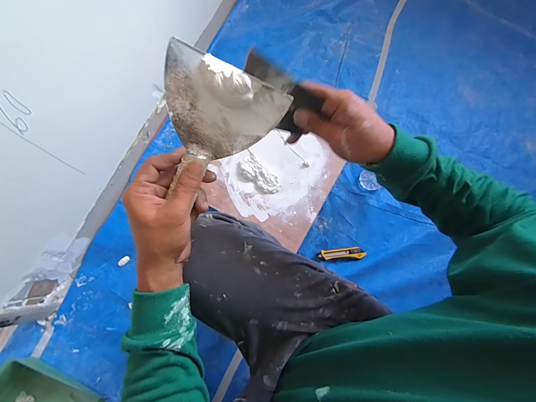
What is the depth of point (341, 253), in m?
0.860
